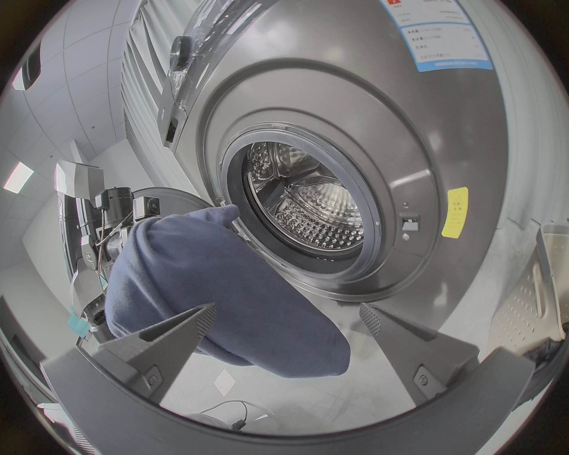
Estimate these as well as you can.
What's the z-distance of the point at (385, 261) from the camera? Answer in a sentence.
The z-distance from the camera to the point at (385, 261) is 193 millimeters.
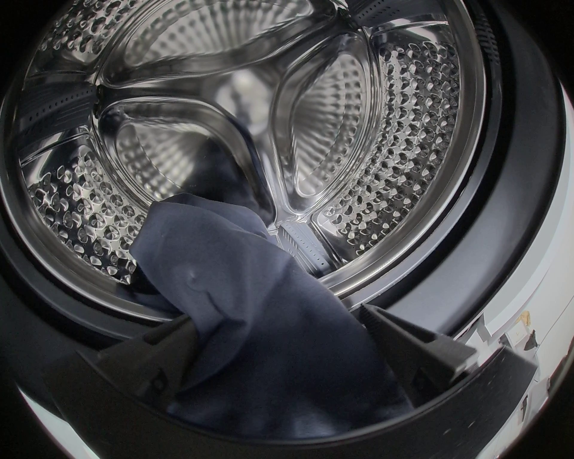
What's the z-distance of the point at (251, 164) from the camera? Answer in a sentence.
The z-distance from the camera to the point at (251, 164) is 245 millimeters.
